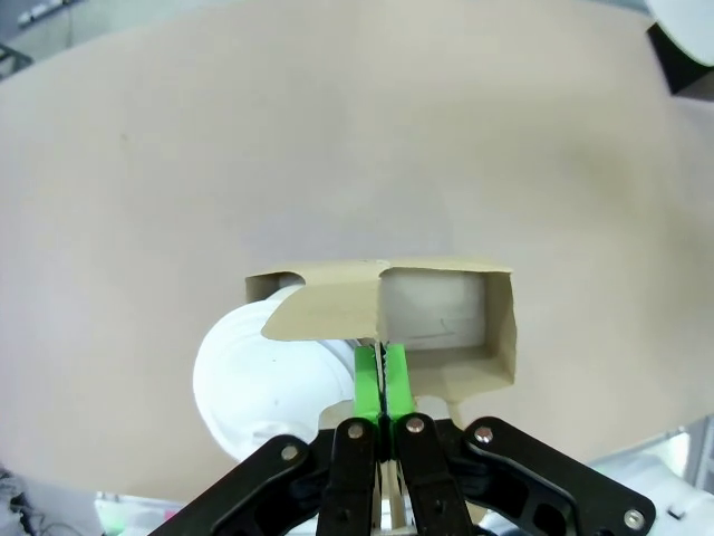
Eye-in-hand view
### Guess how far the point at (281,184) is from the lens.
about 0.408 m

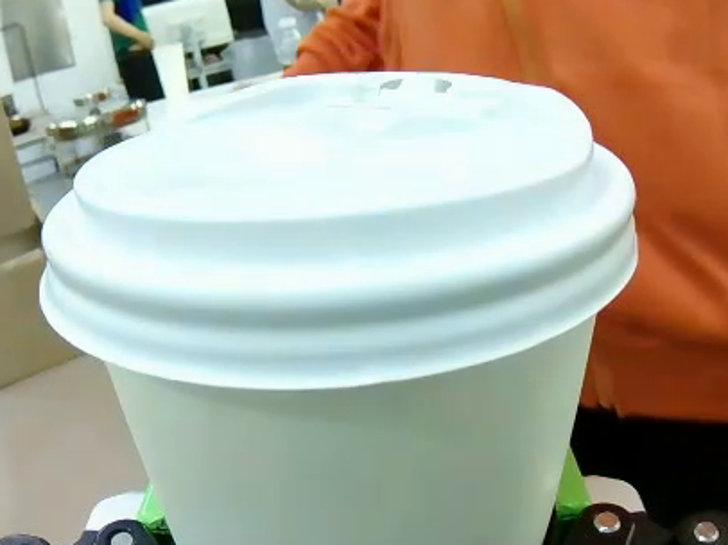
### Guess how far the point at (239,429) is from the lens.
about 0.070 m

